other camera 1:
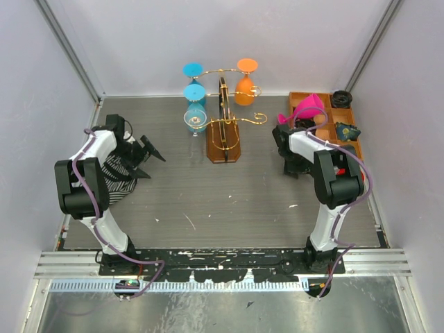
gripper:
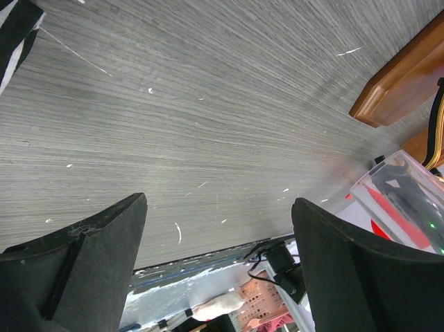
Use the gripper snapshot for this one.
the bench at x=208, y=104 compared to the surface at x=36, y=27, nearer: the surface at x=36, y=27
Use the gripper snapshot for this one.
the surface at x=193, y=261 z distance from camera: 494 millimeters
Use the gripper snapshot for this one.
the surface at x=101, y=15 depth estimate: 113 millimeters
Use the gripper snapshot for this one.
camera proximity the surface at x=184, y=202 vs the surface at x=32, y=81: the surface at x=32, y=81
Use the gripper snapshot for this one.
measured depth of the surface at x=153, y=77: 150 millimeters
